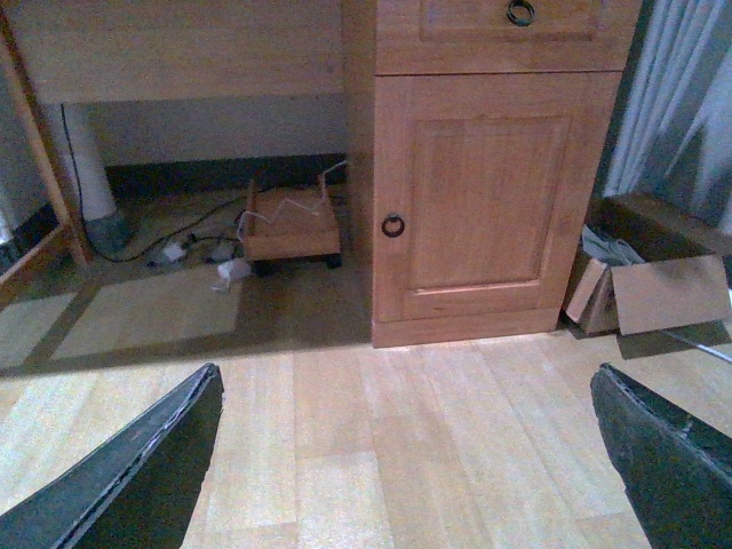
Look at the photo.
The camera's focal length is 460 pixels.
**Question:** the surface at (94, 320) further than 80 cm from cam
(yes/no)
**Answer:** Yes

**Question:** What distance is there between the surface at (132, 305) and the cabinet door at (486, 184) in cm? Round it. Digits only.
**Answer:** 89

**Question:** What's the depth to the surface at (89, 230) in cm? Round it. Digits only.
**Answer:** 137

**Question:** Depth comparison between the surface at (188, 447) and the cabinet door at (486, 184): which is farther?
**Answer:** cabinet door at (486, 184)

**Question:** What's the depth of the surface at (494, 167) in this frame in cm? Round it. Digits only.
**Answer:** 80

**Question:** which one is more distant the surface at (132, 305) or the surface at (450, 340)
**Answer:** surface at (132, 305)

